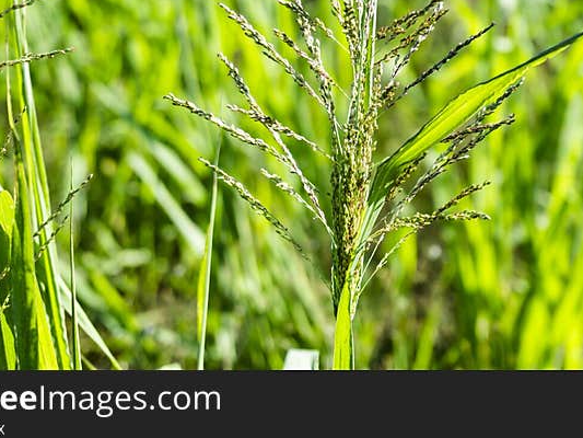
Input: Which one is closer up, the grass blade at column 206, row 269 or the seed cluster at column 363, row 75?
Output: Looks like the seed cluster.
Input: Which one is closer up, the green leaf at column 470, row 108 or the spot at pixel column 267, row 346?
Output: Looks like the green leaf at column 470, row 108.
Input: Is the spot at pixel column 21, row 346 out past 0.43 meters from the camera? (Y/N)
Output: Y
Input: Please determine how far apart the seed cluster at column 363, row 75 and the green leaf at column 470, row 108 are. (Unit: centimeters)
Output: My estimate is 5.7 centimeters.
